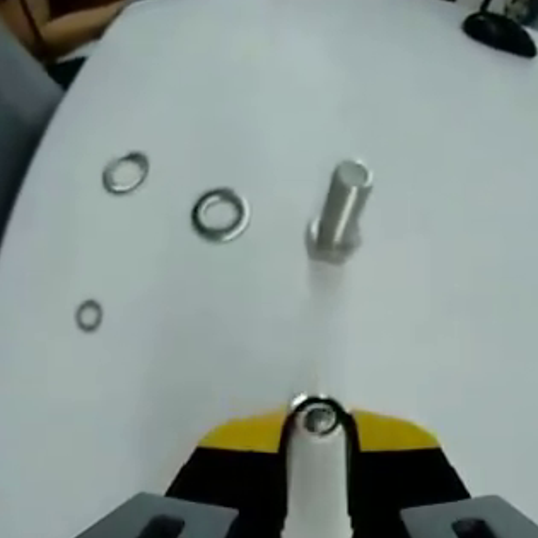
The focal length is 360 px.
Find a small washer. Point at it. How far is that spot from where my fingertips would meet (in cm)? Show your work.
Where the fingertips would meet: at (316, 422), depth: about 12.5 cm
Small washer: at (222, 195), depth: about 22.5 cm
Forward = object depth - fingertip depth = 22.5 - 12.5 = 10.0 cm
Right of the fingertips: about -5.7 cm
Down from the fingertips: about -10.1 cm
Straight-line distance = sqrt(forward^2 + right^2 + down^2) = sqrt(10.0^2 + (-5.7)^2 + (-10.1)^2) = 15.3 cm
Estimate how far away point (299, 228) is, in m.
0.221
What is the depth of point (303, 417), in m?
0.131
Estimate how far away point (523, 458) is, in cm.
17.1
